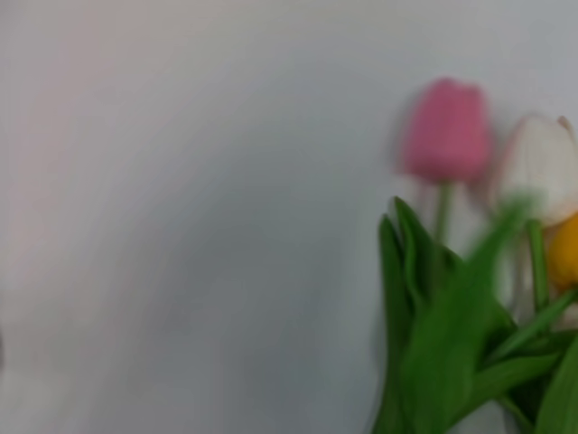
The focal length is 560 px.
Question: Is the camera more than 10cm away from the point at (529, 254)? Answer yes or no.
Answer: yes

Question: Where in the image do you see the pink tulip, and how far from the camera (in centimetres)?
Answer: (450, 133), 25.3cm

